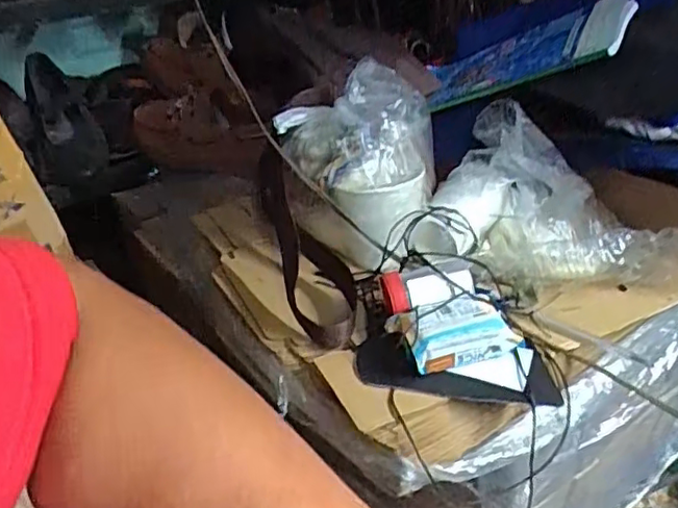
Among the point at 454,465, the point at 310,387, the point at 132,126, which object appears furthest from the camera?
the point at 132,126

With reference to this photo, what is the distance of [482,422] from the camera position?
49.8 cm

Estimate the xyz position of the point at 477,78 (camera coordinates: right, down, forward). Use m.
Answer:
(0.140, -0.177, 0.664)

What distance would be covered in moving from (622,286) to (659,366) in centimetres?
7.5

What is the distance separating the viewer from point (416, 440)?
0.471m

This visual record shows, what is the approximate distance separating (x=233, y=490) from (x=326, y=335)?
0.291 metres

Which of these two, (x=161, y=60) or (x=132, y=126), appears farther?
(x=161, y=60)

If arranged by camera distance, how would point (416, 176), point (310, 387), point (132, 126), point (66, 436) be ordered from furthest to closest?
point (132, 126), point (416, 176), point (310, 387), point (66, 436)

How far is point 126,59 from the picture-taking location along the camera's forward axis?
112.5 cm

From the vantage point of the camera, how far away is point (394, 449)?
1.535ft

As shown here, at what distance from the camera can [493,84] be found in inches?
25.14

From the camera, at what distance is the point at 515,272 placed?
0.564 meters

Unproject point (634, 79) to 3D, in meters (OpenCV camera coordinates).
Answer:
(0.257, -0.152, 0.572)

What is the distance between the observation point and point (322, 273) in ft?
1.988

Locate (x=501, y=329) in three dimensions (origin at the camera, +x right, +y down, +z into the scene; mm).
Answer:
(122, 57, 493)

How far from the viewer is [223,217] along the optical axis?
0.702 meters

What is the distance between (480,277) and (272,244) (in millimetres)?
208

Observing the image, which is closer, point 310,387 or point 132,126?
point 310,387

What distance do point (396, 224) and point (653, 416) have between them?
1.093 ft

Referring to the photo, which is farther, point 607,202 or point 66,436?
point 607,202

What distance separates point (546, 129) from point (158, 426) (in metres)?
0.461

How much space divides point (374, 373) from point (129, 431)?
27.6cm

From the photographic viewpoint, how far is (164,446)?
24.2 cm
